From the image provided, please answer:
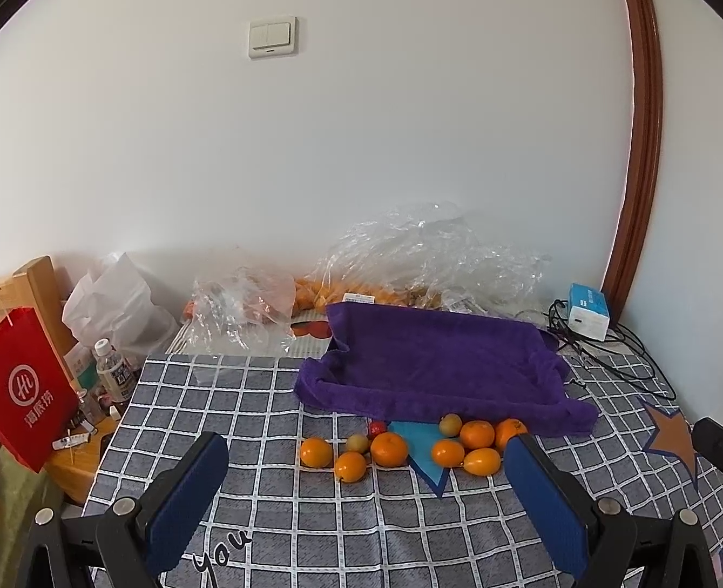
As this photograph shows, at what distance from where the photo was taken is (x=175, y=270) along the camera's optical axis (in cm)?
65.9

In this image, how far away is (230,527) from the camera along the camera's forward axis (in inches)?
9.45

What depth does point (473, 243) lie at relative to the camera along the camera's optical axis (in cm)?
61.3

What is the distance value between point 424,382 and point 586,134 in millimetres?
637

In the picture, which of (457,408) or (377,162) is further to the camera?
(377,162)

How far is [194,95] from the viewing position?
1.658 feet

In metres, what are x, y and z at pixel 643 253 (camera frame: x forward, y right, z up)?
(0.577, 0.666, 0.127)

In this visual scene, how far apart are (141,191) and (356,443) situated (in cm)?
66.0

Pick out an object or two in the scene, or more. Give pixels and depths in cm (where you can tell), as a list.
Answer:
- red paper bag [15,387]
- purple towel [441,368]: 46.3 cm

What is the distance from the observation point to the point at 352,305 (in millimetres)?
552

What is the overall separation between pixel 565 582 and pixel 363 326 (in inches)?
18.21

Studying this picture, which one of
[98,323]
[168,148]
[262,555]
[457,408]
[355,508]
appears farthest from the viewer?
[168,148]

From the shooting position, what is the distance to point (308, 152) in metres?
0.58

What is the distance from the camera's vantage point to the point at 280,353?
47.1 centimetres

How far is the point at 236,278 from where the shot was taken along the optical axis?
1.765ft

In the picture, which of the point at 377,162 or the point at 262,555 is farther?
the point at 377,162

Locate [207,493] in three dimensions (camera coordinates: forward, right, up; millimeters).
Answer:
(80, -48, -59)

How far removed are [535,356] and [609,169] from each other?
1.662ft
